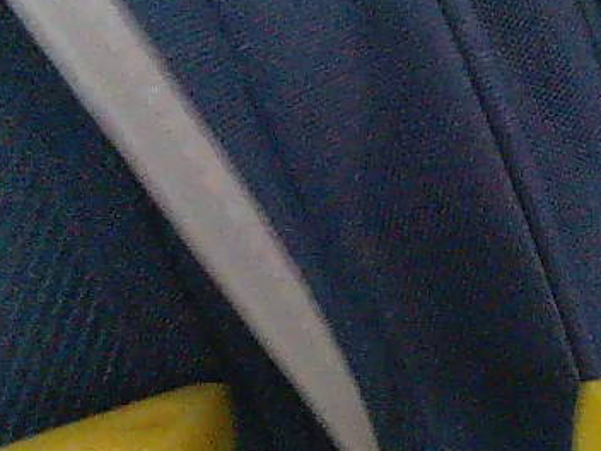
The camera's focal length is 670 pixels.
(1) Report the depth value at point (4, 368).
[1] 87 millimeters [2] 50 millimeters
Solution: 1
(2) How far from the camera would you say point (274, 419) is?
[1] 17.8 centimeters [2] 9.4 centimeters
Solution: 2
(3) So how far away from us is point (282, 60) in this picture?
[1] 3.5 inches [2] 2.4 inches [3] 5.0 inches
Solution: 1
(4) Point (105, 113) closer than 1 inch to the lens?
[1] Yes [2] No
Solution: 2
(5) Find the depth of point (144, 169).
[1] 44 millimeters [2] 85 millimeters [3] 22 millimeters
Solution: 2
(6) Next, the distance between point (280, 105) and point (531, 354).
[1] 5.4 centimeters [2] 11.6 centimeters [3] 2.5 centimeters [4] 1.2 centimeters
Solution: 1
